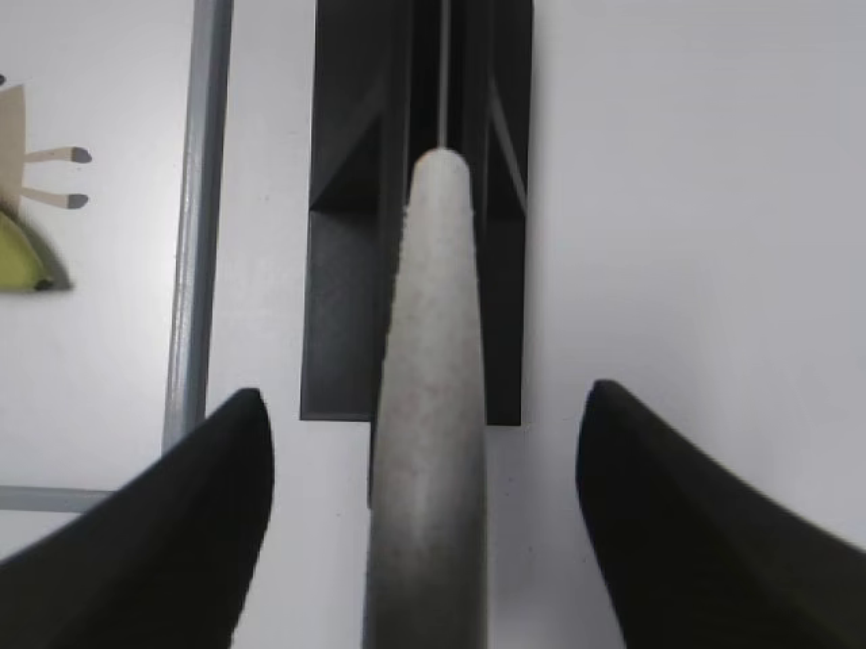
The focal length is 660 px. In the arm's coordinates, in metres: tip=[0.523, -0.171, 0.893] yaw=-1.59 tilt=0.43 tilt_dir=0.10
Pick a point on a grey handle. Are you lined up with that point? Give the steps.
Grey handle: at (433, 404)
Going straight down, the gripper lands at: (428, 439)
Error right in the image: about 0.002 m
Error up in the image: about 0.010 m
Image right, in the arm's axes = (cos(yaw), sin(yaw)) = (cos(-1.59), sin(-1.59)) = (-0.019, -1.000)
Image up, in the arm's axes = (-sin(yaw), cos(yaw)) = (1.000, -0.019)
Move = error right * image right + error up * image up = 0.002 * (-0.019, -1.000) + 0.010 * (1.000, -0.019) = (0.010, -0.002) m
Goal = tip + move = (0.523, -0.171) + (0.010, -0.002) = (0.533, -0.173) m
Distance to move = sqrt(0.010^2 + (-0.002)^2) = 0.010 m
Lined up (within 0.02 m)? 0.010 < 0.02, so yes
